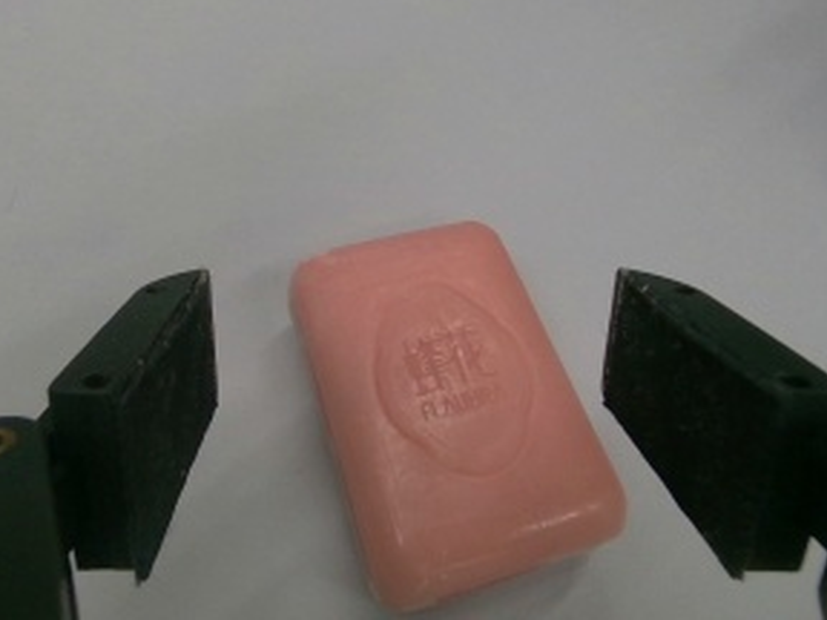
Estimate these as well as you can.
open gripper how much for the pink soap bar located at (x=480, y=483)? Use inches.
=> Just about 2.0 inches.
